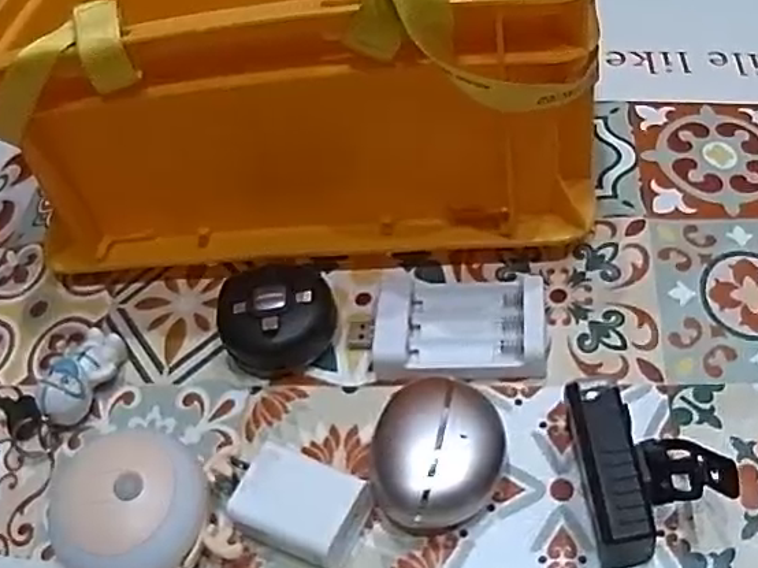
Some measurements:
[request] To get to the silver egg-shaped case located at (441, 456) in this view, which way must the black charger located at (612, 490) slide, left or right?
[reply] left
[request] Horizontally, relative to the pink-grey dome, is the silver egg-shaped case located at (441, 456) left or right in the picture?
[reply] right
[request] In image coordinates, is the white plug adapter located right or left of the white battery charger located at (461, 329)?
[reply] left
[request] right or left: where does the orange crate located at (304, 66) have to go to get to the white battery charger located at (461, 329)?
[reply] right
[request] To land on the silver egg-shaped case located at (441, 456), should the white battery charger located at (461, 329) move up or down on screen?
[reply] down
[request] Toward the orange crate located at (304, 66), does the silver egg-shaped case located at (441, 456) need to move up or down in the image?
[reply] up
